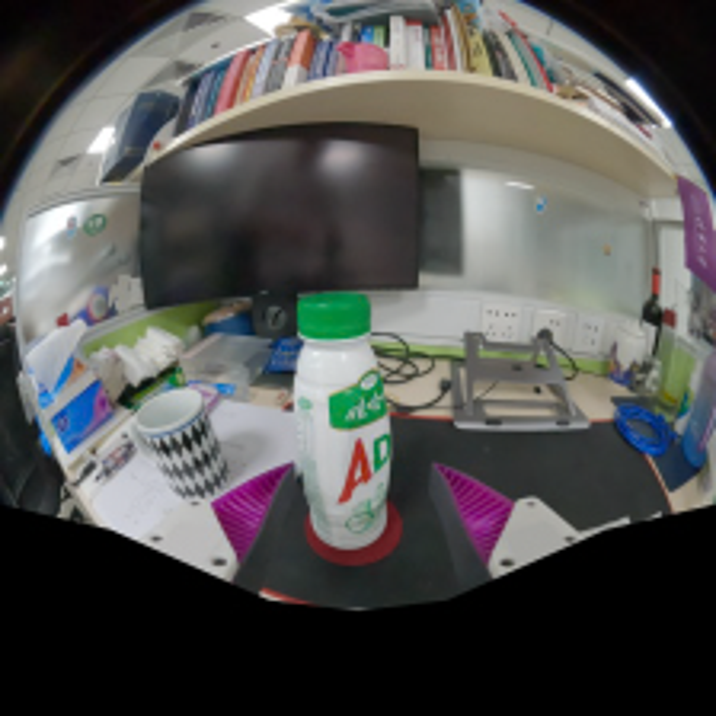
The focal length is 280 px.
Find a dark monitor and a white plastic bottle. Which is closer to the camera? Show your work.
Dark monitor: at (308, 206), depth ≈ 41.9 cm
White plastic bottle: at (340, 410), depth ≈ 12.4 cm
Compare the depths: 12.4 < 41.9
Closer: white plastic bottle
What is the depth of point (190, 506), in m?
0.08
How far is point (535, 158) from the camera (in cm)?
37.7
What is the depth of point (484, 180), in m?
0.44
